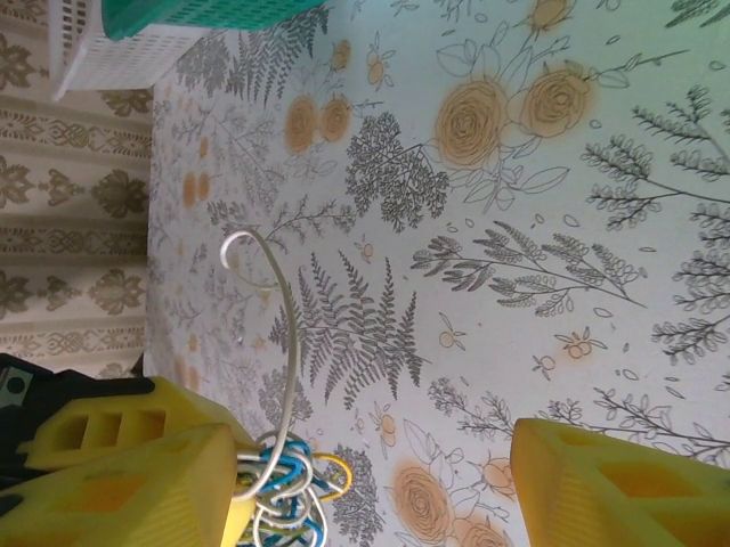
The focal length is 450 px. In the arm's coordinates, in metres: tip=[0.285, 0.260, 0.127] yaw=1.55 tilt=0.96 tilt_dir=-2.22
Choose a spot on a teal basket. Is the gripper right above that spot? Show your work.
Teal basket: at (126, 17)
Going straight down, the gripper lands at: (596, 376)
Offset right in the image ≈ -0.215 m
Offset up in the image ≈ 0.203 m
Image right, in the arm's axes = (cos(yaw), sin(yaw)) = (cos(1.55), sin(1.55)) = (0.021, 1.000)
Image up, in the arm's axes = (-sin(yaw), cos(yaw)) = (-1.000, 0.021)
Move = offset right × image right + offset up × image up = -0.215 × (0.021, 1.000) + 0.203 × (-1.000, 0.021) = (-0.208, -0.211) m
Goal = tip + move = (0.285, 0.260) + (-0.208, -0.211) = (0.077, 0.049) m
Distance to move = √((-0.208)² + (-0.211)²) = 0.296 m
Lined up (within 0.02 m)? 0.296 ≥ 0.02, so no
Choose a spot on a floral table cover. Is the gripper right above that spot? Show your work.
Floral table cover: at (483, 185)
Going straight down, the gripper lands at: (596, 376)
Offset right in the image ≈ -0.045 m
Offset up in the image ≈ 0.082 m
Image right, in the arm's axes = (cos(yaw), sin(yaw)) = (cos(1.55), sin(1.55)) = (0.021, 1.000)
Image up, in the arm's axes = (-sin(yaw), cos(yaw)) = (-1.000, 0.021)
Move = offset right × image right + offset up × image up = -0.045 × (0.021, 1.000) + 0.082 × (-1.000, 0.021) = (-0.083, -0.043) m
Goal = tip + move = (0.285, 0.260) + (-0.083, -0.043) = (0.202, 0.217) m
Distance to move = √((-0.083)² + (-0.043)²) = 0.093 m
Lined up (within 0.02 m)? 0.093 ≥ 0.02, so no
